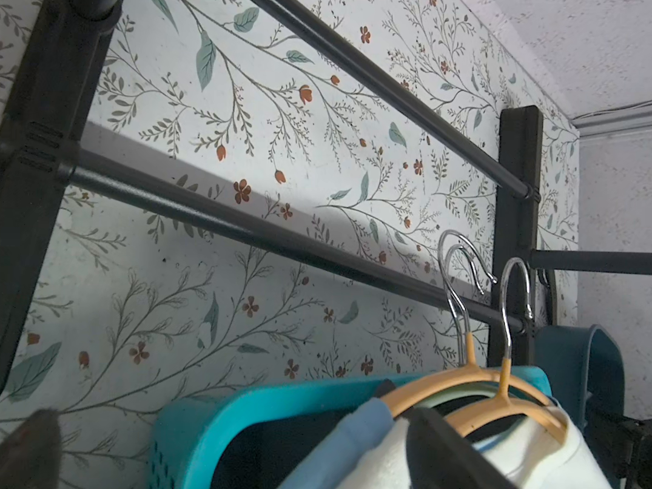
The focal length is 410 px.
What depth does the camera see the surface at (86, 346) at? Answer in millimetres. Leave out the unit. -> 212
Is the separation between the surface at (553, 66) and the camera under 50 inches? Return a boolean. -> true
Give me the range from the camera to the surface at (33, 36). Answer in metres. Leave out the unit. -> 0.16
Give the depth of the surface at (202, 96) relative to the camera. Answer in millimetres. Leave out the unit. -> 260
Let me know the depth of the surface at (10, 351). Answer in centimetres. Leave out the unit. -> 17
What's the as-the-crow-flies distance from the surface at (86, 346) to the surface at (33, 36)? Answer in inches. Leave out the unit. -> 6
